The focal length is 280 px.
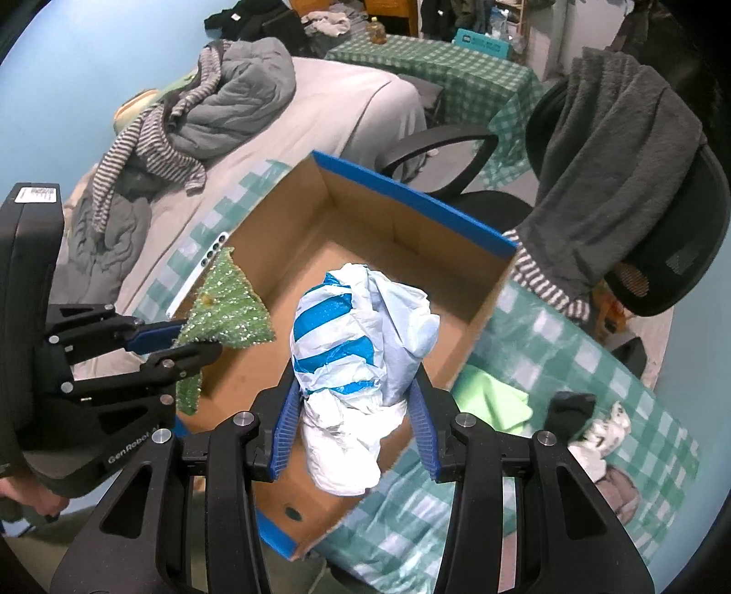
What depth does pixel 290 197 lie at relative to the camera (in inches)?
11.30

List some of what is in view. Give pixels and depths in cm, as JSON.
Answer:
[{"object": "plastic bag", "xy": [360, 347], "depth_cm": 9.3}]

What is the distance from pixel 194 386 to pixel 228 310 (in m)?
0.063

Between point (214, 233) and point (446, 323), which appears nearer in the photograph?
point (446, 323)

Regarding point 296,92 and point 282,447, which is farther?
point 296,92

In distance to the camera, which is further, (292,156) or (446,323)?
(292,156)

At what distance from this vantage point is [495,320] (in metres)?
0.283

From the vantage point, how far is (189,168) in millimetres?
827

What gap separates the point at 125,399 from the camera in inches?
3.76

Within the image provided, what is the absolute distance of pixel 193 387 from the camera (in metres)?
0.164

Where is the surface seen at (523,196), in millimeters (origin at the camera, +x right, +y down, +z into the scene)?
(809, -468, 1106)

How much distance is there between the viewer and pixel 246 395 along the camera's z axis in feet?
1.004

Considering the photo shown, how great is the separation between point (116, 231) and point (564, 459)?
3.873 feet

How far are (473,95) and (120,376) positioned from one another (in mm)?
1542

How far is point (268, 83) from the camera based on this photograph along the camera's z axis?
2.514ft

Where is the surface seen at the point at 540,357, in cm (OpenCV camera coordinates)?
(20.8, 7.0, 25.8)

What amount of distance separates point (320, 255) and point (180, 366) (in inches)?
9.43

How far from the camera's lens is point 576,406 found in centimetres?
20.0
